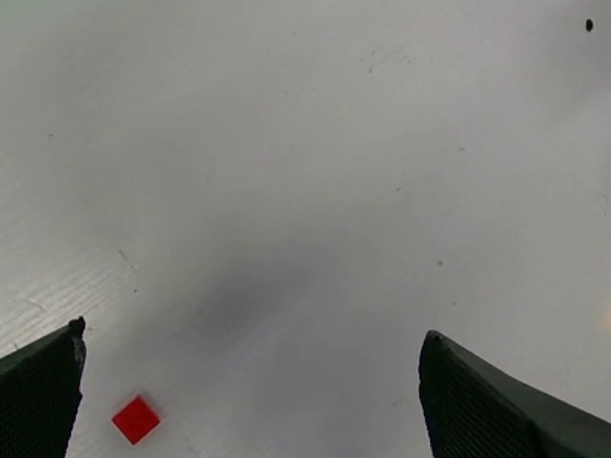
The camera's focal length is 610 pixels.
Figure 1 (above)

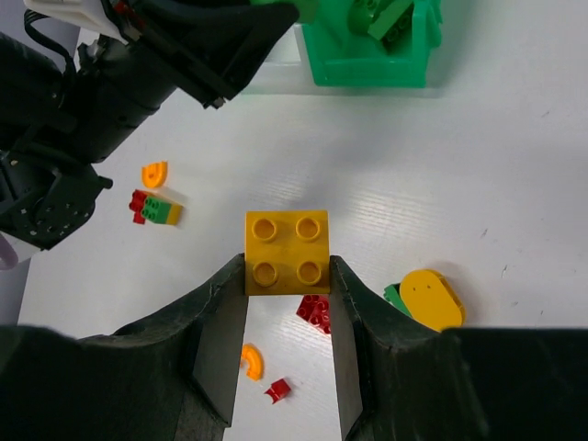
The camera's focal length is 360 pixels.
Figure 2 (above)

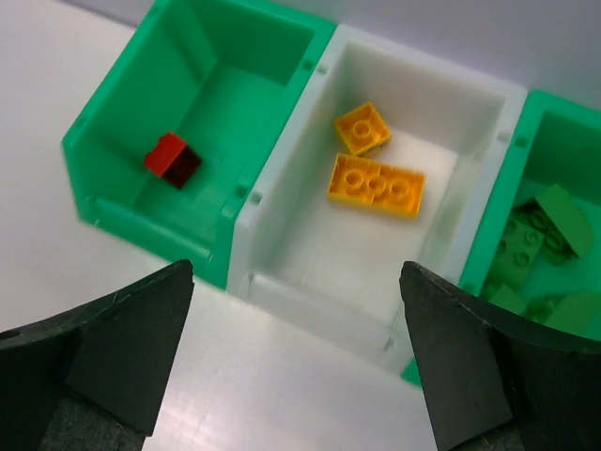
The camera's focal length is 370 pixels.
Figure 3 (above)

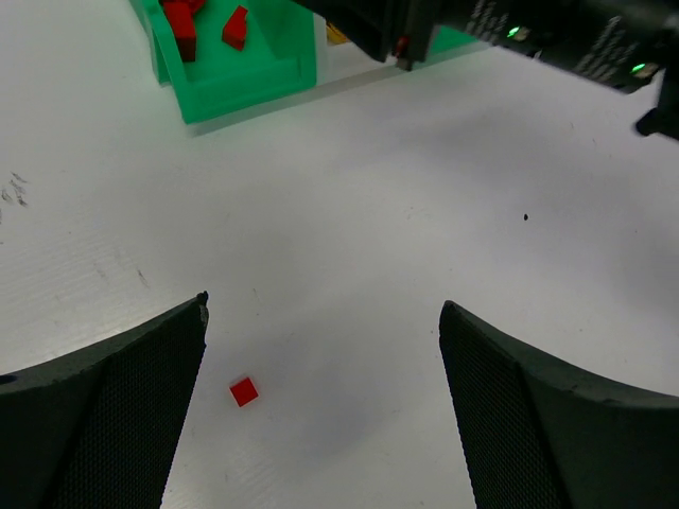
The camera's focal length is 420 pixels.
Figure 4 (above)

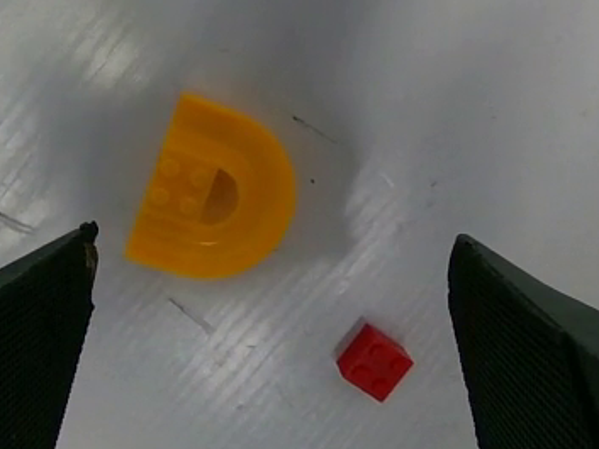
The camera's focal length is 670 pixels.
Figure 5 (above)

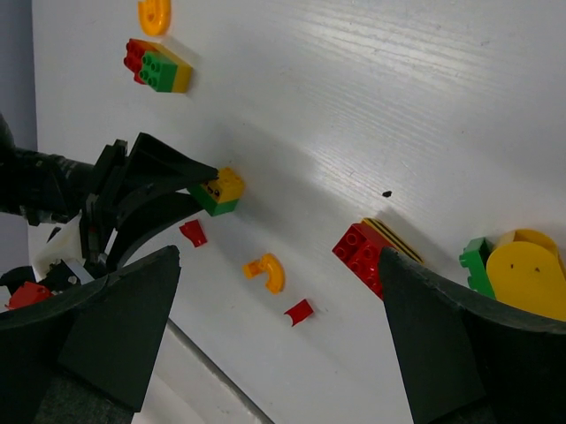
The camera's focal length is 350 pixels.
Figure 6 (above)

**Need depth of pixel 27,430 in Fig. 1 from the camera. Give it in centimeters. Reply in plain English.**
Approximately 11.1 centimeters.

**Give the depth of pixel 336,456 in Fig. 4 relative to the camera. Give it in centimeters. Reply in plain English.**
32.9 centimeters.

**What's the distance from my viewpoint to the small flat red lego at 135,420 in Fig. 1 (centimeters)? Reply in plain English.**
Approximately 27.1 centimeters.

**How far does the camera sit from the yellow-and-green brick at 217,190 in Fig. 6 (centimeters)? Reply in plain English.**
Roughly 35.4 centimeters from the viewpoint.

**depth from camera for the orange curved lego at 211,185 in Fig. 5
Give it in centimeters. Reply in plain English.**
The camera is 18.1 centimeters from the orange curved lego at 211,185 in Fig. 5.

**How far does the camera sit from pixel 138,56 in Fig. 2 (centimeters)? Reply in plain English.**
The camera is 23.2 centimeters from pixel 138,56 in Fig. 2.

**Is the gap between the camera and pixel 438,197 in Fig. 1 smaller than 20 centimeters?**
no

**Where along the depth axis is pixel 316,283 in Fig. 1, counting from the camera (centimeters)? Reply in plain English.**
Close to 30.8 centimeters.

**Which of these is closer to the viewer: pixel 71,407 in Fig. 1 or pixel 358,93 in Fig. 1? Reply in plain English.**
Pixel 71,407 in Fig. 1 sits closer.

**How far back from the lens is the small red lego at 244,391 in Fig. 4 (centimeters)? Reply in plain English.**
I'd estimate 31.3 centimeters.

